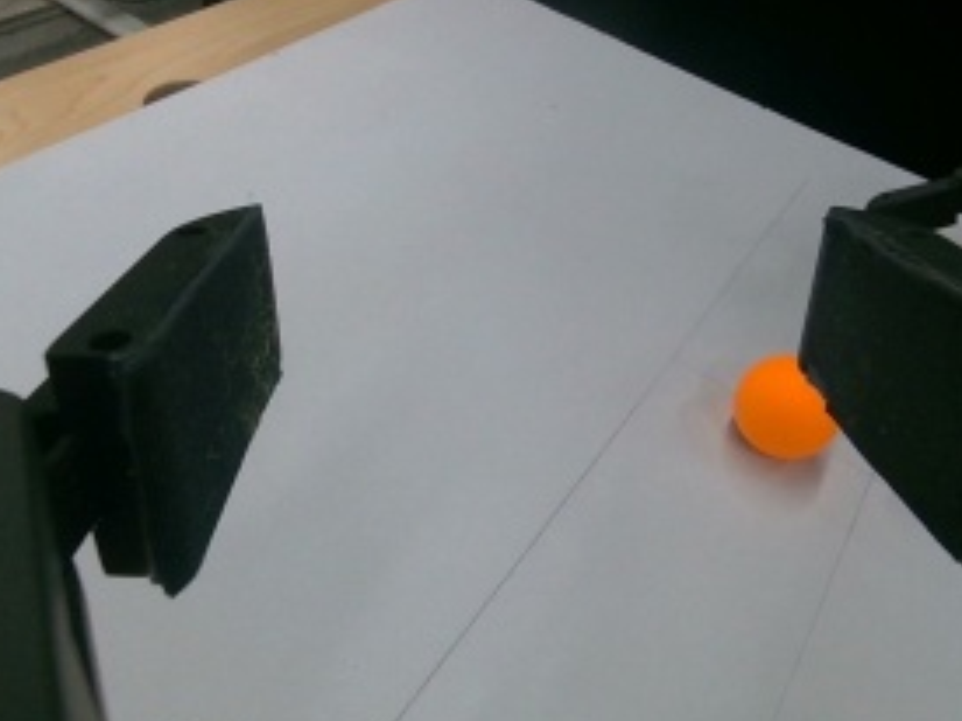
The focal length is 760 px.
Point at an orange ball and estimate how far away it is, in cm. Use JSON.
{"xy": [785, 421], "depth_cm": 28.2}
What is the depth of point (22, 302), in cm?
29.9
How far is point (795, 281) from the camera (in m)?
0.387
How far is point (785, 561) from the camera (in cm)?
27.4
